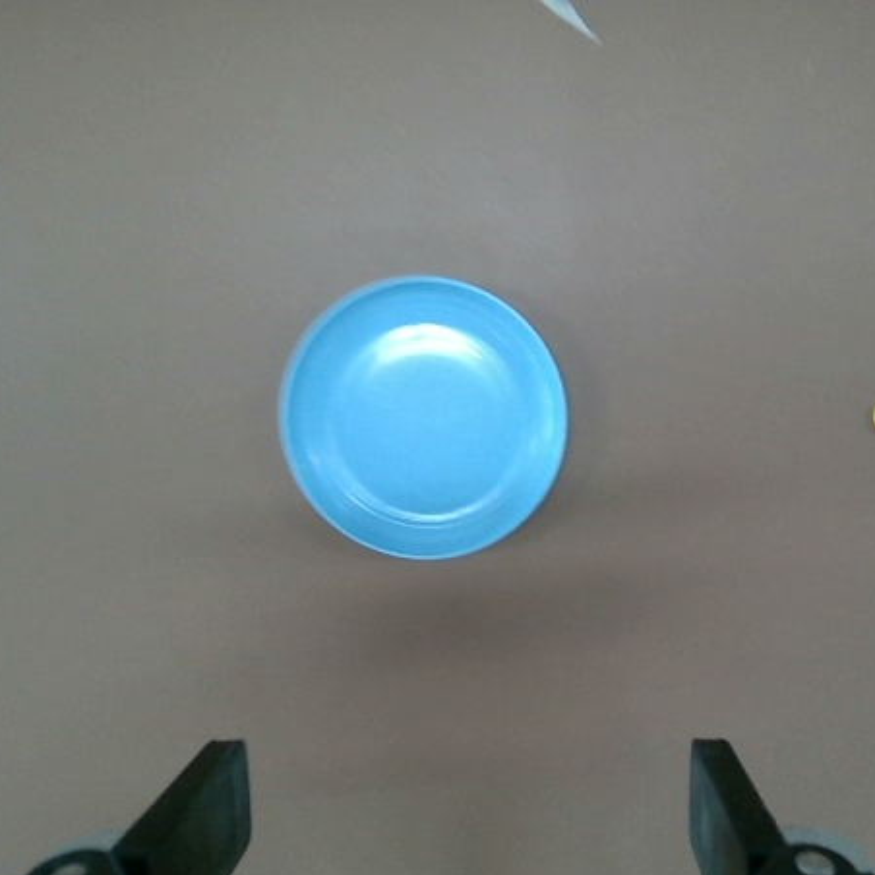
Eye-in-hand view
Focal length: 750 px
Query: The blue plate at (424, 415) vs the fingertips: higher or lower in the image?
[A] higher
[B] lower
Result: A
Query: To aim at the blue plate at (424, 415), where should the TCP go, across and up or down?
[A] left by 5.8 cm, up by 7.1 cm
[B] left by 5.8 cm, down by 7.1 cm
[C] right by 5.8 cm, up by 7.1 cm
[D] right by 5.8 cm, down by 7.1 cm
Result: A
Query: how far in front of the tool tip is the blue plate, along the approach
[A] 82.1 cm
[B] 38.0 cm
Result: B
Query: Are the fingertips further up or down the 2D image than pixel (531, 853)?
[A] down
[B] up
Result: B
